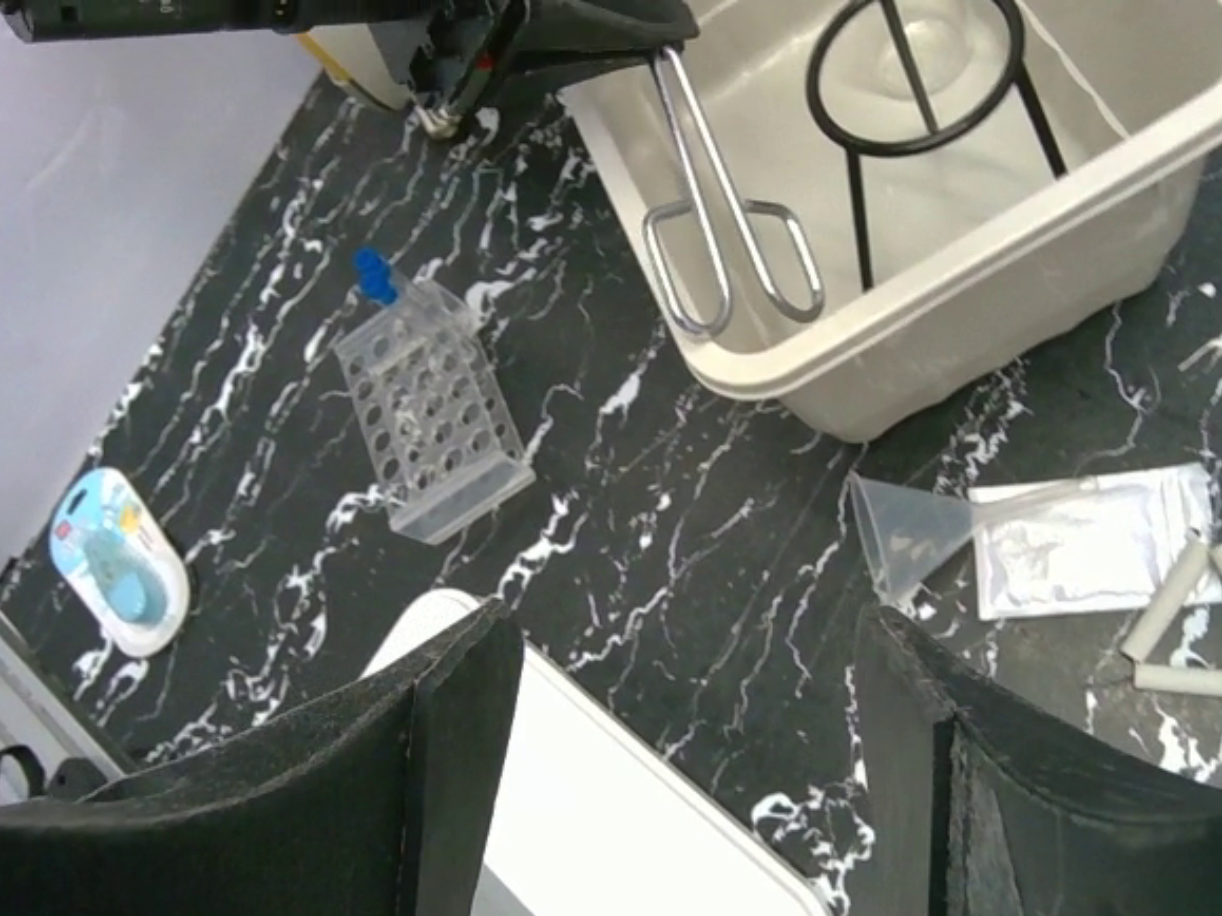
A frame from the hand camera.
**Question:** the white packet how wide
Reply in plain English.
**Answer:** My estimate is 5.0 centimetres.

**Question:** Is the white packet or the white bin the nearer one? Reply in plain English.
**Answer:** It's the white bin.

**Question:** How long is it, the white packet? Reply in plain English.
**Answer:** It measures roughly 9.5 centimetres.

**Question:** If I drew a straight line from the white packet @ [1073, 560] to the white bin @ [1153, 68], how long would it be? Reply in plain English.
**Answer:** Roughly 19.3 centimetres.

